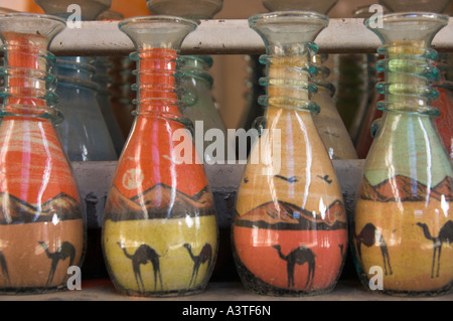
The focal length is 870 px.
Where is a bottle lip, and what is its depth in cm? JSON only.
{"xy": [410, 17], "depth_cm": 46.2}
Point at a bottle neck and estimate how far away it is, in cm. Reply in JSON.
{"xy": [408, 78], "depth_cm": 47.1}
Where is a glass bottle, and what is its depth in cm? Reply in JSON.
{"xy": [290, 174], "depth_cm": 45.6}
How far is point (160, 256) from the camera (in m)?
0.449
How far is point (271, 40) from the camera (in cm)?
46.9
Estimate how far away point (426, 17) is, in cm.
46.2
